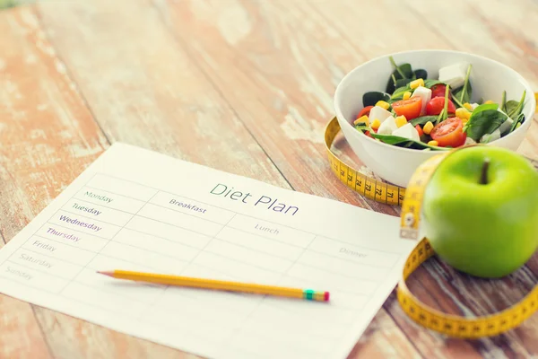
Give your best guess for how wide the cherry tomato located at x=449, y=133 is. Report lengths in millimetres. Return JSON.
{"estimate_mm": 30}

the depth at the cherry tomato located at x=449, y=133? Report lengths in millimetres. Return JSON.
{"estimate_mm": 850}

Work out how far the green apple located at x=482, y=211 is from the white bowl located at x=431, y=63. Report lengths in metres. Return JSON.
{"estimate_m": 0.23}

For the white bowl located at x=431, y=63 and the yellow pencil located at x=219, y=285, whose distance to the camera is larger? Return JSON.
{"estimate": "white bowl"}

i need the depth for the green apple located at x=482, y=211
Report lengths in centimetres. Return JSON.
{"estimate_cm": 74}

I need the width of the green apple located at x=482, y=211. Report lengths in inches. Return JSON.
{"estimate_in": 3}

